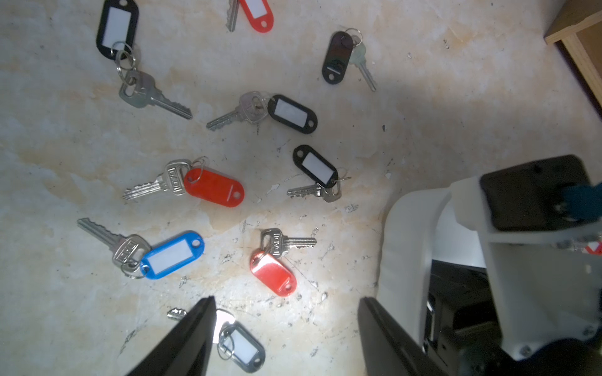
A pointer held at the small silver metal key located at (x=147, y=96) should indicate the black-tagged key located at (x=289, y=112). Which way in the image does it aim horizontally, right or left?
Answer: right
Interpolating halfway from the black-tagged key located at (x=289, y=112) toward the blue tag located at (x=172, y=255), is the new point to the right or left of where you started?
Answer: left
If y grows downward from the top of the photo, does the small silver metal key located at (x=147, y=96) have a smaller y than the blue tag located at (x=172, y=255)?
Answer: yes
Picture a shutter sliding up over the image from the bottom. Which gets covered first: the small silver metal key located at (x=147, y=96) or the blue tag located at (x=172, y=255)?
Answer: the blue tag
If the blue tag located at (x=172, y=255) switched sides relative to the gripper, would it end up on the camera's right?
Answer: yes
